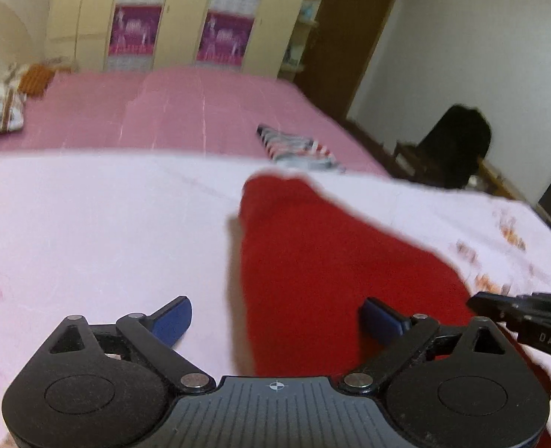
Prompt: Find a dark chair. Give the pixel, then the depth in m.
Response: <452, 147>, 1.81 m

Prompt: If I'm looking through this camera, how far away is the spot at pixel <396, 103> in m? Just the number.
Response: 2.52

Prompt: Estimate the true distance between the spot at pixel <303, 34> and the spot at pixel <170, 58>. Measure in m. Just the number.
Response: 1.33

